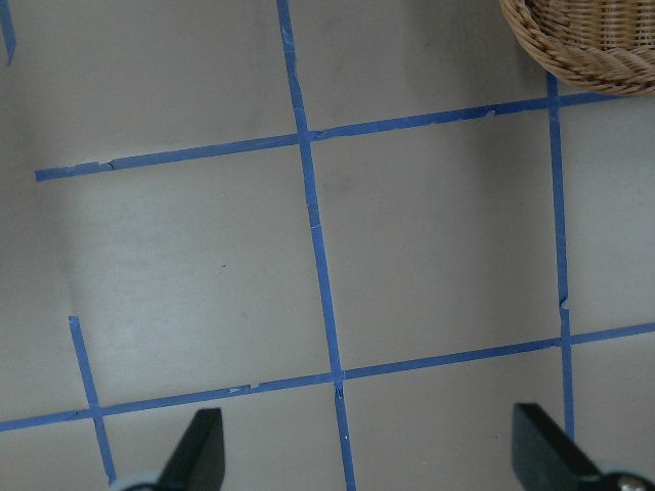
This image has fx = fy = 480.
lateral move to align with the wicker basket at (582, 46) - Right by 21cm.
gripper-frame up/down to the wicker basket at (582, 46) - Up by 21cm.
